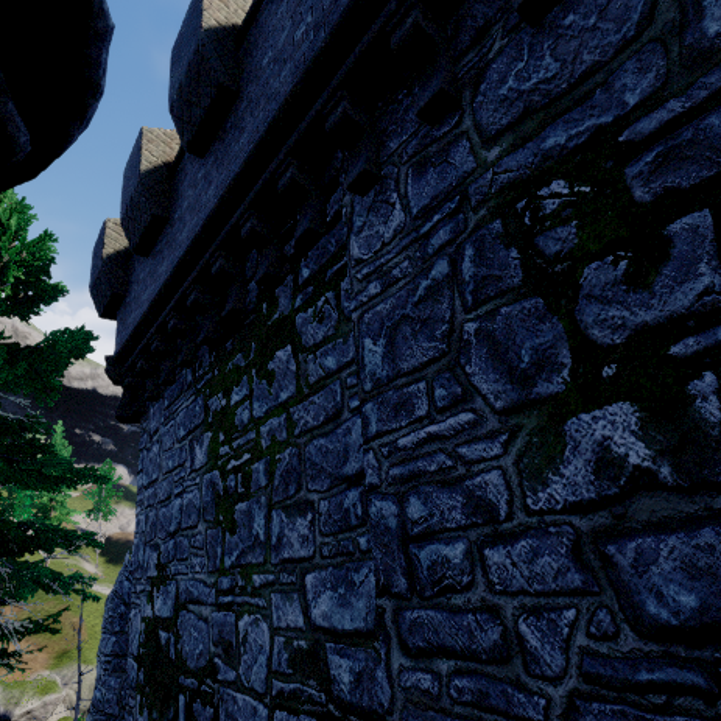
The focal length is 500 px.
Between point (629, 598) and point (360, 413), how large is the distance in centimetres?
260

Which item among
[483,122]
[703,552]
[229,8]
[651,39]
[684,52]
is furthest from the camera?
[229,8]

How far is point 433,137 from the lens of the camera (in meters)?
4.20

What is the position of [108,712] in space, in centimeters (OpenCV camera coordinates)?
(-467, 660, 931)

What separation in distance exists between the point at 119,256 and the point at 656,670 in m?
12.0

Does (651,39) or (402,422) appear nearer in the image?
(651,39)

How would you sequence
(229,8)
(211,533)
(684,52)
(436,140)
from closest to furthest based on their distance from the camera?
(684,52) < (436,140) < (211,533) < (229,8)

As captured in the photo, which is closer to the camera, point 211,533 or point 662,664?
point 662,664

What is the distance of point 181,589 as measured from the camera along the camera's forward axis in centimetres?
747

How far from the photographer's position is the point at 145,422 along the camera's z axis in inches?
414

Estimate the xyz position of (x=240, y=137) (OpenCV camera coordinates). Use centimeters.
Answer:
(-147, -278, 661)

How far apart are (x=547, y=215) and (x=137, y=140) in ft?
28.7

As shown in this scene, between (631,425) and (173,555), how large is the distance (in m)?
7.54

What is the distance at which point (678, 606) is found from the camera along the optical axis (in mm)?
2140

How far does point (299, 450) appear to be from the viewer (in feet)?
17.1

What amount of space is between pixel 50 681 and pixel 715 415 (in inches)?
1684

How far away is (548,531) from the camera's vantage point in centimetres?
274

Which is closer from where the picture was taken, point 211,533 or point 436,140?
point 436,140

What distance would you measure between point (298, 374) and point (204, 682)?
4.26m

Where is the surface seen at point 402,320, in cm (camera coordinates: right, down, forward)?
(37, -32, 416)

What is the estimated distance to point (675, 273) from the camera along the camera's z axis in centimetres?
242

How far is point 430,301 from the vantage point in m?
3.91

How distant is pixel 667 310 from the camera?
2418 mm
